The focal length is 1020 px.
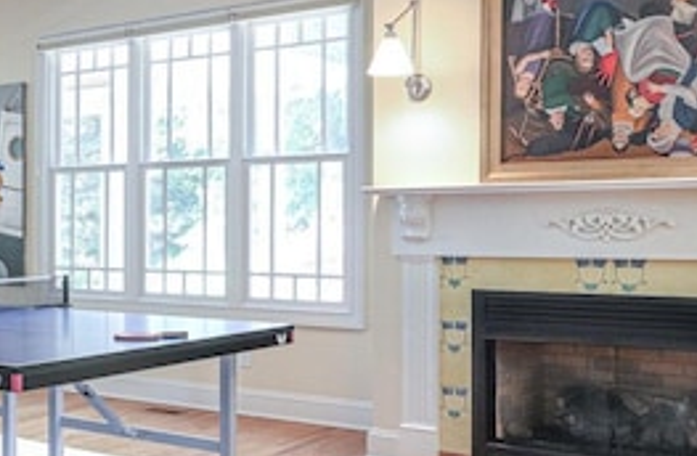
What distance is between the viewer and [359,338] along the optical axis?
544 centimetres

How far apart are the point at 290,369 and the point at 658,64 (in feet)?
8.23

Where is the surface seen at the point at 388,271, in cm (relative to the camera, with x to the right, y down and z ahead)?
(17, 20, 480)

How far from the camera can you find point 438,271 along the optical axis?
183 inches

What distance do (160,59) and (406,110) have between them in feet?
6.59

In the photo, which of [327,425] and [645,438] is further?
[327,425]

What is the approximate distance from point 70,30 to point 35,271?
5.26 feet

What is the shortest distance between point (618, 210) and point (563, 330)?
1.75 ft

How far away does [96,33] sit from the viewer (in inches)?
243

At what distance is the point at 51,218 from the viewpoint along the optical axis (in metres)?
6.47

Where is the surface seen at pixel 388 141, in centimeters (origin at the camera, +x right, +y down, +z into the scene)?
(17, -40, 478)

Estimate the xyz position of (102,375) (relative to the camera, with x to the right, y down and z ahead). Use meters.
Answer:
(-0.71, 0.42, 2.86)

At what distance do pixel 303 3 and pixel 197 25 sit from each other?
2.38 feet

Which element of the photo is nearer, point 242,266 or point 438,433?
point 438,433

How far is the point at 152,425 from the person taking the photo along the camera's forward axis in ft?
17.5

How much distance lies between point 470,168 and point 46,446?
2356 mm

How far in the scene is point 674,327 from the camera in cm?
421

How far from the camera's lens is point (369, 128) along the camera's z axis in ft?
17.8

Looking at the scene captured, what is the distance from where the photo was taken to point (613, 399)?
4433 millimetres

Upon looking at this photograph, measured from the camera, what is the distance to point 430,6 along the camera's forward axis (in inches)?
184

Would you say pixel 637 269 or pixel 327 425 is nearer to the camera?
pixel 637 269
